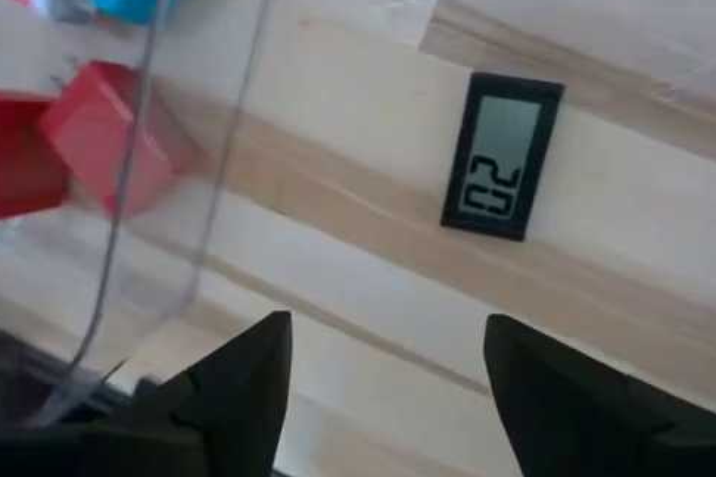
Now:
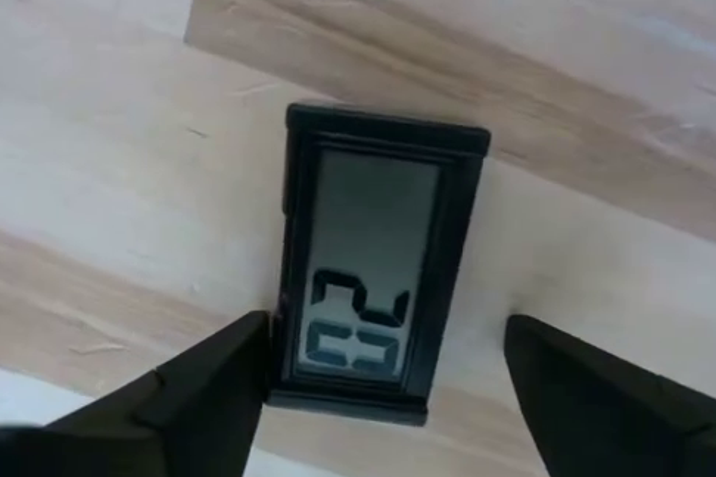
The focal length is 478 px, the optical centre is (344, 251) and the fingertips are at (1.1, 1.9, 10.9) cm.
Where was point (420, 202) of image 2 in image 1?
[530, 122]
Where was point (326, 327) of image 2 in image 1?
[475, 187]
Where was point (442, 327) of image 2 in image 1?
[537, 189]
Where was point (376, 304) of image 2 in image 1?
[503, 175]
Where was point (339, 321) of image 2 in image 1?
[482, 184]
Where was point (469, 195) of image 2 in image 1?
[552, 117]
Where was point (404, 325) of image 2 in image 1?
[516, 187]
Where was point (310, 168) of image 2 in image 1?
[476, 103]
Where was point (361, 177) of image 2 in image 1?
[503, 109]
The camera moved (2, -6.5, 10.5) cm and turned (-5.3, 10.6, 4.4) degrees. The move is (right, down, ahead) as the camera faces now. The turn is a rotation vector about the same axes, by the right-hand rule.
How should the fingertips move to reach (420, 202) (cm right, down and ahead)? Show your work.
Same point in image 1: (530, 122)
Lens distortion: small
With the camera's turn undone = (530, 122) rotated by (5.3, -10.6, -4.4) degrees = (426, 71)
Shift in y = 71 − 202 = -131 px
Pixels from centre = 71 − 251 = -180 px
Depth = (focal length × move down − pixels from centre × move ahead) ÷ shift = (478 × (-6.5) − (-180) × 10.5) ÷ (-131) = (-3107 − (-1890)) ÷ (-131) = -1217 ÷ (-131) = 9.3 cm
Right of the camera = (x − centre x) × depth ÷ focal length = (420 − 344) × 9.3 ÷ 478 = 1.5 cm
Down from the camera = (y − centre y) × depth ÷ focal length = (202 − 251) × 9.3 ÷ 478 = -1.0 cm
Offset = (right, down, depth) − fingertips = (1.5, -1.0, 9.3) − (1.1, 1.9, 10.9) = (0.4, -2.9, -1.6) cm
Would closing now pinch that exact spot? no
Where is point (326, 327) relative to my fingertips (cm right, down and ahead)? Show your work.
Same point in image 1: (475, 187)
Lens distortion: small
With the camera's turn undone = (475, 187) rotated by (5.3, -10.6, -4.4) degrees = (378, 138)
Shift in y = 138 − 327 = -189 px
Pixels from centre = 138 − 251 = -113 px
Depth = (focal length × move down − pixels from centre × move ahead) ÷ shift = (478 × (-6.5) − (-113) × 10.5) ÷ (-189) = (-3107 − (-1186.5)) ÷ (-189) = -1920.5 ÷ (-189) = 10.2 cm
Right of the camera = (x − centre x) × depth ÷ focal length = (326 − 344) × 10.2 ÷ 478 = -0.4 cm
Down from the camera = (y − centre y) × depth ÷ focal length = (327 − 251) × 10.2 ÷ 478 = 1.6 cm
Offset = (right, down, depth) − fingertips = (-0.4, 1.6, 10.2) − (1.1, 1.9, 10.9) = (-1.5, -0.3, -0.7) cm
Would closing now pinch that exact spot? yes
